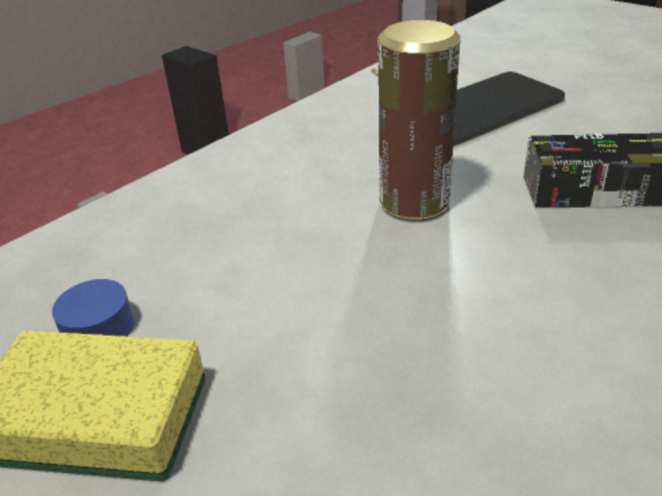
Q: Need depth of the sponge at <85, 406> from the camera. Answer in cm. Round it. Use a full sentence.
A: Looking through the camera, the sponge at <85, 406> is about 31 cm away.
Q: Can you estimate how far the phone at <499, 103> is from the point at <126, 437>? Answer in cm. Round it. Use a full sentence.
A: The Euclidean distance from the point at <126, 437> to the phone at <499, 103> measures 46 cm.
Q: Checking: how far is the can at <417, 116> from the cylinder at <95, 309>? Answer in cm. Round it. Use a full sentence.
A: A string stretched from the can at <417, 116> to the cylinder at <95, 309> would measure 23 cm.
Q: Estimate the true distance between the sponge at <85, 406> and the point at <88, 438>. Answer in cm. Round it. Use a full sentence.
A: The actual distance between the sponge at <85, 406> and the point at <88, 438> is close to 2 cm.
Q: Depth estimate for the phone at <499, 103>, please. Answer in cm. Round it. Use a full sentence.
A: Relative to the camera, the phone at <499, 103> sits at a depth of 61 cm.
